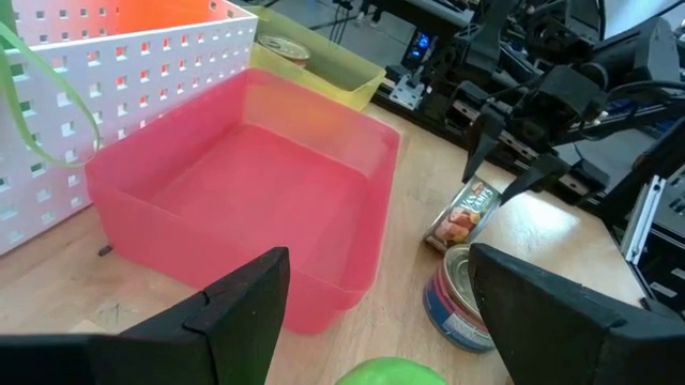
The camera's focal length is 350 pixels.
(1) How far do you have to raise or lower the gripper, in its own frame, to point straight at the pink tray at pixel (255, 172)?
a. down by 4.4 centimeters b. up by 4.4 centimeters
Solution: a
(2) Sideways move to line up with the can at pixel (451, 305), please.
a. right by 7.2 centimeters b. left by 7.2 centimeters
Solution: a
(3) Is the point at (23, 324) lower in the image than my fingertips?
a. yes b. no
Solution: a
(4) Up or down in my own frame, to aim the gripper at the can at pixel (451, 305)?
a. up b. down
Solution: b
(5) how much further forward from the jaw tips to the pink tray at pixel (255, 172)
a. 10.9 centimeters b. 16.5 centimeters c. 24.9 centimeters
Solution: c
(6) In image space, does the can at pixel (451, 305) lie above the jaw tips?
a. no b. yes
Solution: a
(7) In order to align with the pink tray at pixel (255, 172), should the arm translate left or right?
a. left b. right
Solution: a
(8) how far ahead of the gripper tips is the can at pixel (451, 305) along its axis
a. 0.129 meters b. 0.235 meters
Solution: a
